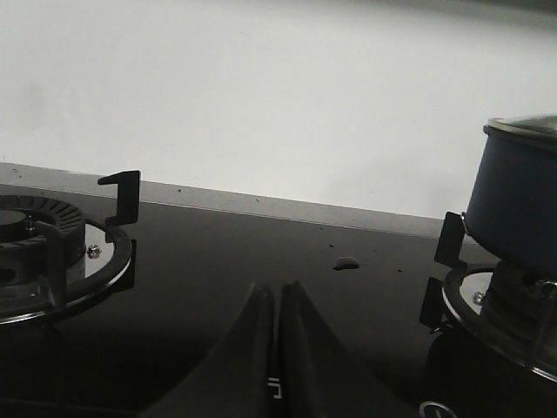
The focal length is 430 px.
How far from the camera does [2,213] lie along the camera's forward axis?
0.317 m

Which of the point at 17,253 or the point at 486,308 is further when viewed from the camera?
the point at 486,308

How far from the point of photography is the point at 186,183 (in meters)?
0.576

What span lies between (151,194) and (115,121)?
108 mm

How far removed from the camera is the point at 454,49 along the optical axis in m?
0.534

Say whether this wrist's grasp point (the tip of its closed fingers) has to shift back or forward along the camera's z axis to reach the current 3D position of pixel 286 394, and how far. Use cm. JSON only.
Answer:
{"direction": "back", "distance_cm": 2.1}

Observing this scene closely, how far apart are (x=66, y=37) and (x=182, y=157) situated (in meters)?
0.193

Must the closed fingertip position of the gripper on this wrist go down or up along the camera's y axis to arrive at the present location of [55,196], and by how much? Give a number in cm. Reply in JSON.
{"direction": "up", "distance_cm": 2.8}

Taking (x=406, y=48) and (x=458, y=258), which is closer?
(x=458, y=258)

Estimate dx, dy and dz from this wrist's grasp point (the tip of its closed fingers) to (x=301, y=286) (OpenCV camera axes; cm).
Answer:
(1.9, 4.6, 23.8)

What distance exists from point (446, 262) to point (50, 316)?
326 millimetres

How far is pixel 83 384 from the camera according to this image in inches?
8.90

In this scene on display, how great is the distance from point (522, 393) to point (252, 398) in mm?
267

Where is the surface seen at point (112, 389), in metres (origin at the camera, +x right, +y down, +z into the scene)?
(-0.086, 0.103, 0.225)

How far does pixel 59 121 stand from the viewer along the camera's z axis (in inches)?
21.51

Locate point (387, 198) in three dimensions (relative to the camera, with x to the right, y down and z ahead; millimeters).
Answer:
(149, 10, 589)

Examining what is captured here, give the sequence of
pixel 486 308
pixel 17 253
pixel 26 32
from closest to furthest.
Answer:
pixel 17 253
pixel 486 308
pixel 26 32

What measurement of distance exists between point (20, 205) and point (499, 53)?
548 mm

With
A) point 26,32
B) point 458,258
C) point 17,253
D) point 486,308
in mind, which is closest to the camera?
point 17,253

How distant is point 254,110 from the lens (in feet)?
1.799

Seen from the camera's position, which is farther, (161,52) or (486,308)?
(161,52)

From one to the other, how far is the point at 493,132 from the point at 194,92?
1.169 feet

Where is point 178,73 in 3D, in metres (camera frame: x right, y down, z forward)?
(-0.124, -0.146, 0.532)

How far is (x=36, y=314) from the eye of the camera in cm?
27.2

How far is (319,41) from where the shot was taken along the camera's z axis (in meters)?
0.527

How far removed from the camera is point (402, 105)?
1.811 ft

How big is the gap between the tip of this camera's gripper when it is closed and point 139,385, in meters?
0.152
